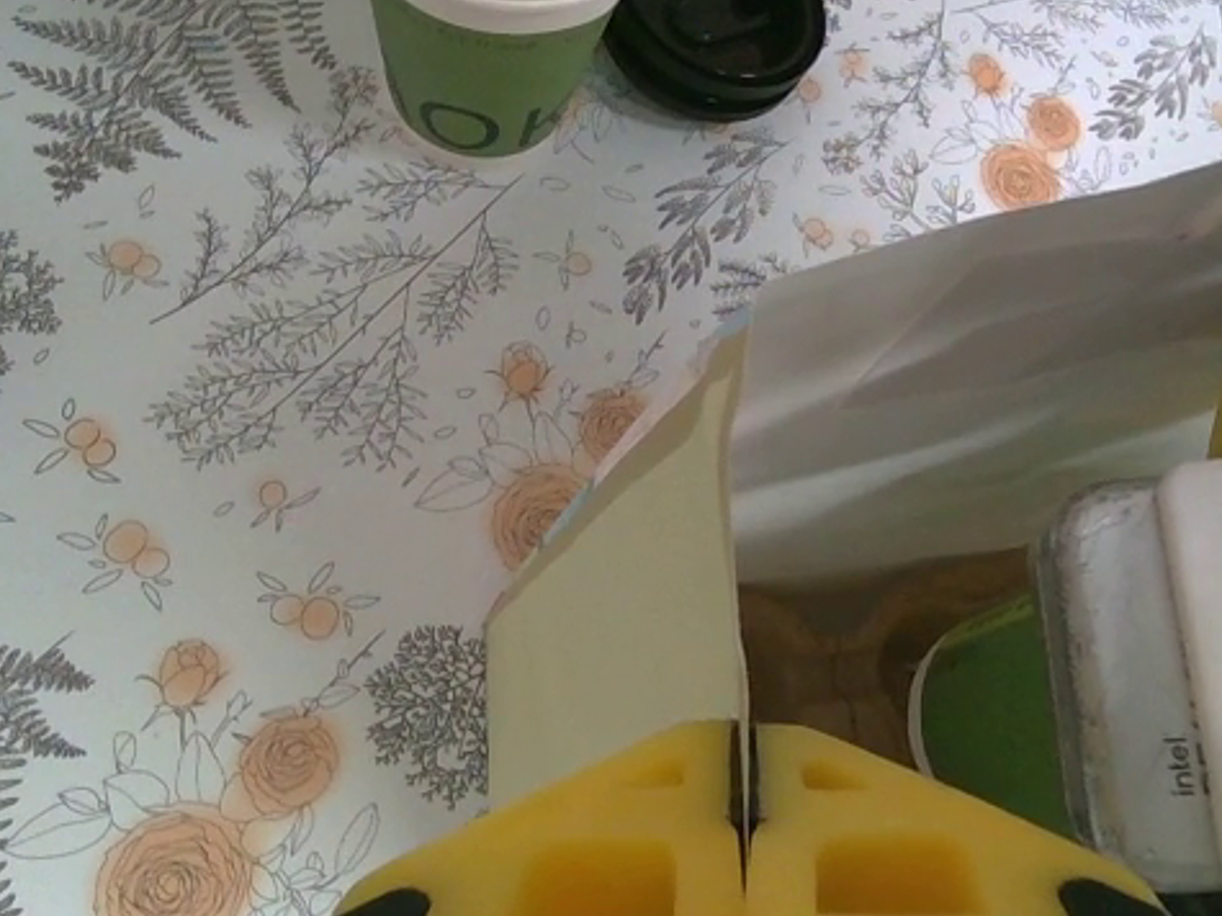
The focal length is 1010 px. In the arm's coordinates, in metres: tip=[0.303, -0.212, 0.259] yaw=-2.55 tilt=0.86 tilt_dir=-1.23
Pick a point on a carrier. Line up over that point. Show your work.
Carrier: pixel (850, 652)
Spot straight below the gripper: (522, 788)
Offset right in the image ≈ 0.096 m
Offset up in the image ≈ 0.040 m
Image right, in the arm's axes = (cos(yaw), sin(yaw)) = (cos(-2.55), sin(-2.55)) = (-0.830, -0.558)
Image up, in the arm's axes = (-sin(yaw), cos(yaw)) = (0.558, -0.830)
Move = offset right × image right + offset up × image up = 0.096 × (-0.830, -0.558) + 0.040 × (0.558, -0.830) = (-0.057, -0.087) m
Target = tip + move = (0.303, -0.212) + (-0.057, -0.087) = (0.246, -0.299) m
Length of the move = √((-0.057)² + (-0.087)²) = 0.104 m
Lined up before moving (within 0.02 m)? 0.104 ≥ 0.02, so no
